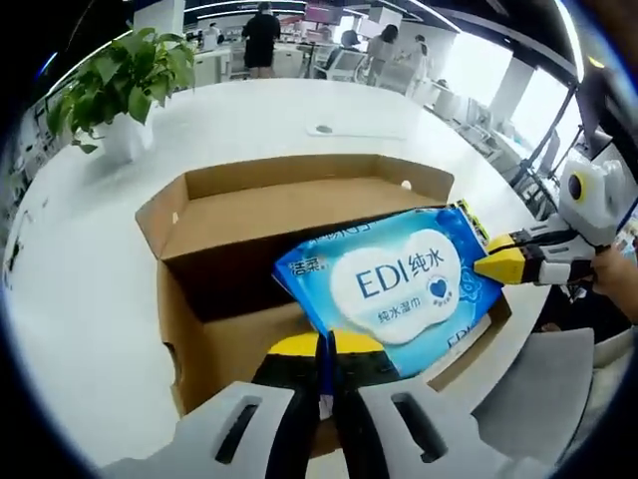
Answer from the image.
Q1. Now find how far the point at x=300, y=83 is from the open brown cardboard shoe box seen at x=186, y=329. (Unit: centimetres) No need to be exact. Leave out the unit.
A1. 94

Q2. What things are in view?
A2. A pack of wipes, an open cardboard box, a potted plant, a white table, robot grippers, chairs and a few people are in view.

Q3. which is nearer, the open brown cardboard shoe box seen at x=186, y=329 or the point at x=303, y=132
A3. open brown cardboard shoe box seen at x=186, y=329

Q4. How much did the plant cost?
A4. The photo can't show what the plant cost, so I can't tell.

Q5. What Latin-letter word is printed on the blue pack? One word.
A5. EDI

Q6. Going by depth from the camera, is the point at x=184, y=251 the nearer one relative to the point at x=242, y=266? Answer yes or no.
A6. Yes.

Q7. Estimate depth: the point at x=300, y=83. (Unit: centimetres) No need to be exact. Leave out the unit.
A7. 72

